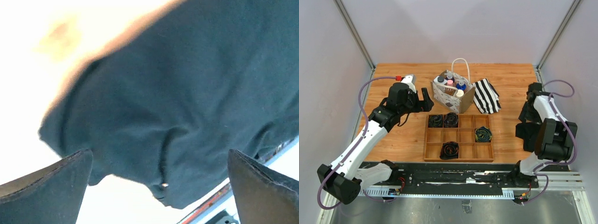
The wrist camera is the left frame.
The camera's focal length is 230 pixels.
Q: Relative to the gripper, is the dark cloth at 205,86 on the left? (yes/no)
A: No.
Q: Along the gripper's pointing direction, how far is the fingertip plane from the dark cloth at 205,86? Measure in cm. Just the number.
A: 7.8
